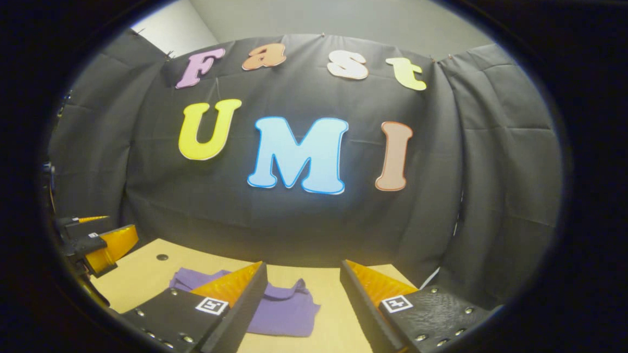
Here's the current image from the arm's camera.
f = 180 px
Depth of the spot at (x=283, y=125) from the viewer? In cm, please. Its depth is about 59.3 centimetres.
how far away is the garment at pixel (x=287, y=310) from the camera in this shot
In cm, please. Approximately 30.6 centimetres.
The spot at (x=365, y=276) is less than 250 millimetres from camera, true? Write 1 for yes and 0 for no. 1
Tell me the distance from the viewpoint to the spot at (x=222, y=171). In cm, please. About 57.6 centimetres.
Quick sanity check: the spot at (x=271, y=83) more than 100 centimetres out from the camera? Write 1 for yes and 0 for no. 0
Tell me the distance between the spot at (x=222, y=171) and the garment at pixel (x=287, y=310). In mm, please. I get 555 millimetres.
